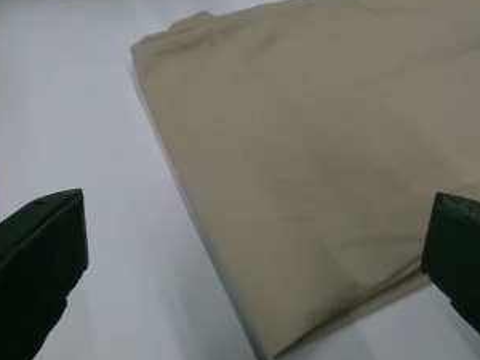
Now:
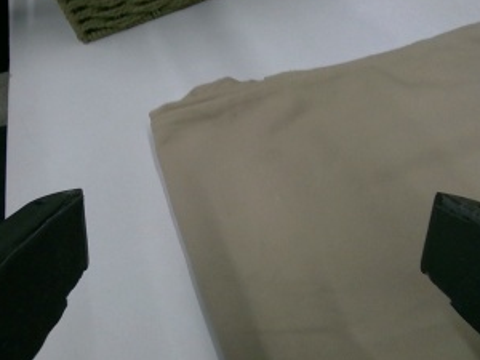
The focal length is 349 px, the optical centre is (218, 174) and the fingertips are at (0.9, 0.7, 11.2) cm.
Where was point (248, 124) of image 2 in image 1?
[226, 50]
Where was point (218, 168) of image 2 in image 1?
[200, 91]
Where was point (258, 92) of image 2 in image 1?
[235, 21]
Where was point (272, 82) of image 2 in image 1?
[248, 12]
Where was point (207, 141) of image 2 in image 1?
[188, 68]
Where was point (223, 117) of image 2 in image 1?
[201, 47]
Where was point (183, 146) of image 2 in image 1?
[165, 74]
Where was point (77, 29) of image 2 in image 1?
out of view
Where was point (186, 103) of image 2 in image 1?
[167, 34]
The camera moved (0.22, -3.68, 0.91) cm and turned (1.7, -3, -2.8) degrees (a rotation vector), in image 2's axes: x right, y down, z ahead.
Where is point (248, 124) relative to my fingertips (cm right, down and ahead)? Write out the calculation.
Match in image 1: (226, 50)
Lens distortion: small
Corrected for the turn = (226, 50) rotated by (-1.7, 3, 2.8) degrees = (250, 62)
Shift in y = 62 − 124 = -62 px
Pixels from centre = 62 − 174 = -112 px
Depth = (focal length × move down − pixels from centre × move ahead) / shift = (349 × (-3.68) − (-112) × 0.91) / (-62) = (-1284.32 − (-101.92)) / (-62) = -1182.4 / (-62) = 19.1 cm
Right of the camera = (x − centre x) × depth / focal length = (248 − 218) × 19.1 / 349 = 1.6 cm
Down from the camera = (y − centre y) × depth / focal length = (124 − 174) × 19.1 / 349 = -2.7 cm
From the fingertips = (right, down, depth) − fingertips = (1.6, -2.7, 19.1) − (0.9, 0.7, 11.2) = (0.7, -3.4, 7.9) cm
Between the fingers? no
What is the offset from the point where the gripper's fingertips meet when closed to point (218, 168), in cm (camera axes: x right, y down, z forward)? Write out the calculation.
Match in image 1: (200, 91)
Lens distortion: small
Corrected for the turn = (200, 91) rotated by (-1.7, 3, 2.8) degrees = (222, 102)
Shift in y = 102 − 168 = -66 px
Pixels from centre = 102 − 174 = -72 px
Depth = (focal length × move down − pixels from centre × move ahead) / shift = (349 × (-3.68) − (-72) × 0.91) / (-66) = (-1284.32 − (-65.52)) / (-66) = -1218.8 / (-66) = 18.5 cm
Right of the camera = (x − centre x) × depth / focal length = (218 − 218) × 18.5 / 349 = 0.0 cm
Down from the camera = (y − centre y) × depth / focal length = (168 − 174) × 18.5 / 349 = -0.3 cm
From the fingertips = (right, down, depth) − fingertips = (0.0, -0.3, 18.5) − (0.9, 0.7, 11.2) = (-0.9, -1.0, 7.3) cm
Between the fingers? no
